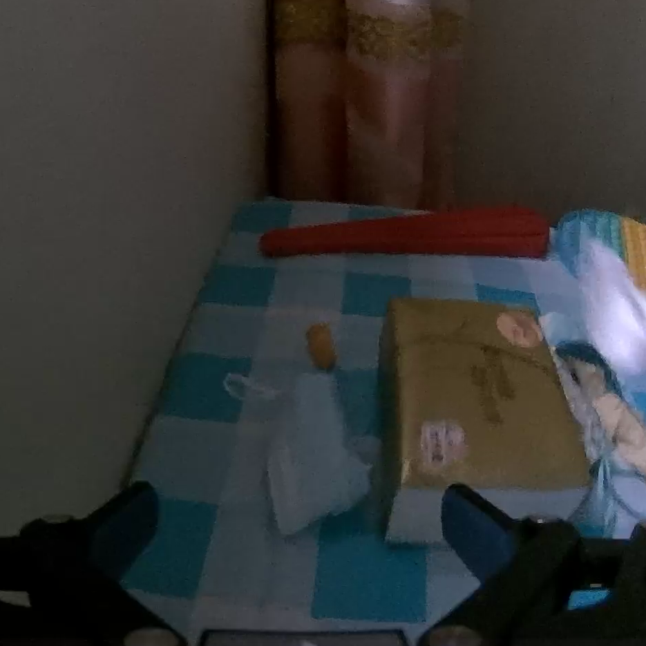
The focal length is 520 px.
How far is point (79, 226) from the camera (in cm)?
20.2
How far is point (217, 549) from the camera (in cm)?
24.3
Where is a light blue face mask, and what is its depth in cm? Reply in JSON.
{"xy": [317, 479], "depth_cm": 24.4}
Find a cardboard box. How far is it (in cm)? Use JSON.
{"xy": [475, 404], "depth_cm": 23.4}
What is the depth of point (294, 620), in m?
0.218
